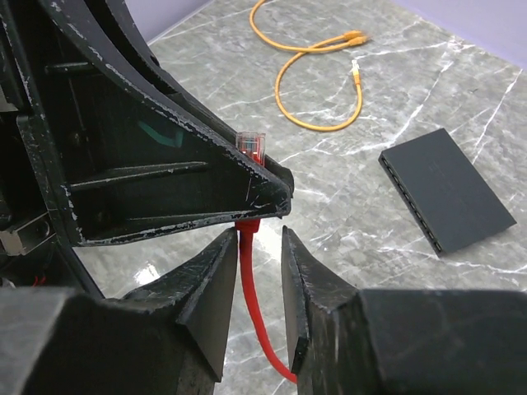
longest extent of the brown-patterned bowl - No brown-patterned bowl visible
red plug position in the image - (253, 145)
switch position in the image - (449, 189)
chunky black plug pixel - Not in the image
